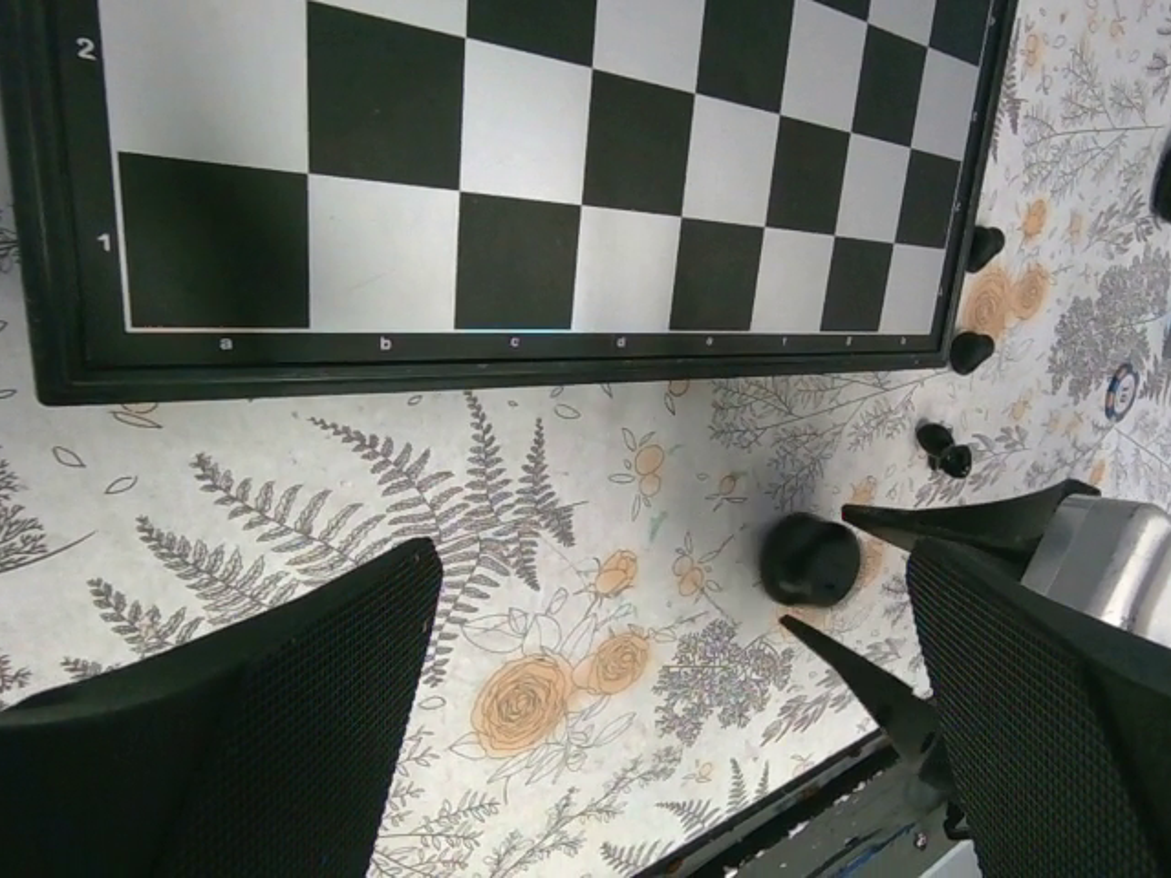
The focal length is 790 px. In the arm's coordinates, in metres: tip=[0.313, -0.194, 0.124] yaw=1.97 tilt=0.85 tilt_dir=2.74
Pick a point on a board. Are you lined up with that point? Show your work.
Board: pixel (363, 192)
Going straight down, the gripper lands at: (439, 415)
Offset right in the picture: about -0.022 m
Offset up in the picture: about 0.064 m
Picture right, in the arm's axes = (cos(yaw), sin(yaw)) = (cos(1.97), sin(1.97)) = (-0.389, 0.921)
Picture up, in the arm's axes = (-sin(yaw), cos(yaw)) = (-0.921, -0.389)
Move = offset right * picture right + offset up * picture up = -0.022 * (-0.389, 0.921) + 0.064 * (-0.921, -0.389) = (-0.050, -0.045) m
New position = tip + move = (0.313, -0.194) + (-0.050, -0.045) = (0.263, -0.239) m
Distance to move = sqrt((-0.050)^2 + (-0.045)^2) = 0.067 m
Lined up (within 0.02 m)? 0.067 >= 0.02, so no
